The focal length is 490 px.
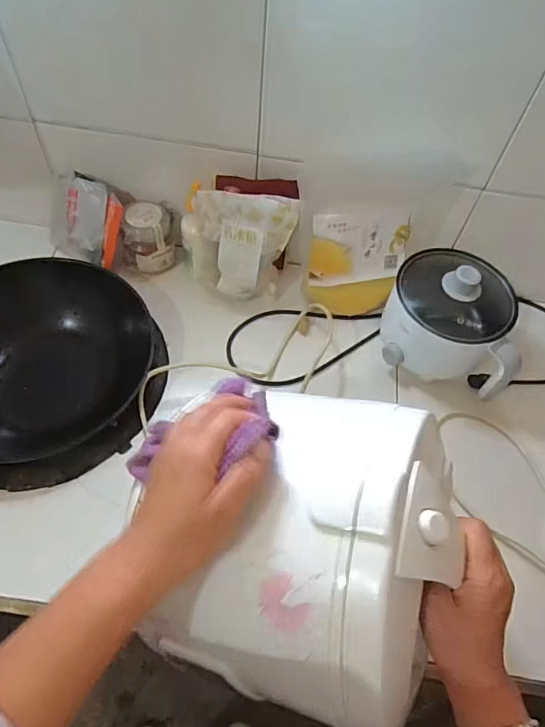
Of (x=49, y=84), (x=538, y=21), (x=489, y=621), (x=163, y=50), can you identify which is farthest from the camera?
(x=49, y=84)

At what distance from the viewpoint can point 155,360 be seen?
0.74m

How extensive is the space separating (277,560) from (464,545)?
6.02 inches

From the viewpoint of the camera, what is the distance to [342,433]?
15.40 inches

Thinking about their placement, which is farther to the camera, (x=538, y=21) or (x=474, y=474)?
(x=474, y=474)

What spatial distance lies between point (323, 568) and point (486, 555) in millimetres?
137

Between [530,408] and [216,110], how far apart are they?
2.131 ft

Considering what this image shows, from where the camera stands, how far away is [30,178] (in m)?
0.80

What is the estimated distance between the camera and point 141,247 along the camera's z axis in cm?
79.1

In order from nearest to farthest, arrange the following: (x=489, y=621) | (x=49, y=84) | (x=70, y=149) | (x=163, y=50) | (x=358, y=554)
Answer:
1. (x=358, y=554)
2. (x=489, y=621)
3. (x=163, y=50)
4. (x=49, y=84)
5. (x=70, y=149)

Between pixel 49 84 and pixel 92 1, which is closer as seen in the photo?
pixel 92 1

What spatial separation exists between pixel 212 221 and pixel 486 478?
1.798 ft

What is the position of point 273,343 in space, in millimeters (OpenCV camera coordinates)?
(2, -31, 774)

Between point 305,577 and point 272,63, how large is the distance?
578 mm

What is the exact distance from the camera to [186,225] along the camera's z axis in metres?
0.76

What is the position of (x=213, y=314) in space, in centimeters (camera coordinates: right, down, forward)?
(-10.0, -8.3, 82.6)

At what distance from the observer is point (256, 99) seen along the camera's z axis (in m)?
0.65

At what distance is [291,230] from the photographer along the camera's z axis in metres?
0.73

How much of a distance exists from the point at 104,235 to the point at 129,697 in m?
1.07

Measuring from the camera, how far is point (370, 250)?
0.76m

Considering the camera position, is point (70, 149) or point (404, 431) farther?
point (70, 149)

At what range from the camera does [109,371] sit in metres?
0.73

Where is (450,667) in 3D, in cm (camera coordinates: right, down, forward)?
(13.0, 22.1, 35.7)
